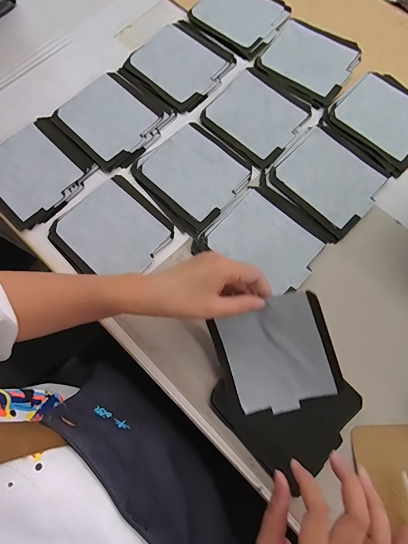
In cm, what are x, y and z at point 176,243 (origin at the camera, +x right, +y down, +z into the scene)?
(-3.7, -3.9, 44.0)

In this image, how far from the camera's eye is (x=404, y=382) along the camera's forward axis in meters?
0.379

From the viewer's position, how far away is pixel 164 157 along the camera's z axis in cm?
47.7

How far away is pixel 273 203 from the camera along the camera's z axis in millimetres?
450

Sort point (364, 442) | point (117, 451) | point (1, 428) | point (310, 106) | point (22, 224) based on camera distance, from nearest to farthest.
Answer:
point (1, 428)
point (117, 451)
point (364, 442)
point (22, 224)
point (310, 106)

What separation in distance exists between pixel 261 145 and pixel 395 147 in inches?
7.64

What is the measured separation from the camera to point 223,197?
0.455 metres

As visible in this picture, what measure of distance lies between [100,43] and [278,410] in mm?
627

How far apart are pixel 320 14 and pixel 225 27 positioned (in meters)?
0.163

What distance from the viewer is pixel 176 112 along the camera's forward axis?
0.498 m

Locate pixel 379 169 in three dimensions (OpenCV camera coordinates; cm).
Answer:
(25.1, -14.7, 46.1)

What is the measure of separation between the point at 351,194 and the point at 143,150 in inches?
12.10

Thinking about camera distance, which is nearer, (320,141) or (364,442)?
(364,442)

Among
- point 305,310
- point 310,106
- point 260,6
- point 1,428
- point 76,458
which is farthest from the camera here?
point 260,6

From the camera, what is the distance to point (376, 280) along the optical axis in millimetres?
412

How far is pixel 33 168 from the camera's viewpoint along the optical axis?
456 millimetres

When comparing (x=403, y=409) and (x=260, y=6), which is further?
(x=260, y=6)

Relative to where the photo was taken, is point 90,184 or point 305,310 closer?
point 305,310

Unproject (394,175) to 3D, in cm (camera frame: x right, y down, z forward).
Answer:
(27.3, -13.9, 46.2)

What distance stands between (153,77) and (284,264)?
361 millimetres

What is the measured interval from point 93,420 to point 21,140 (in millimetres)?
412

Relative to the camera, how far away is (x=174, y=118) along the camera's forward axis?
496 millimetres

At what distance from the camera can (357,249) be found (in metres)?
0.426
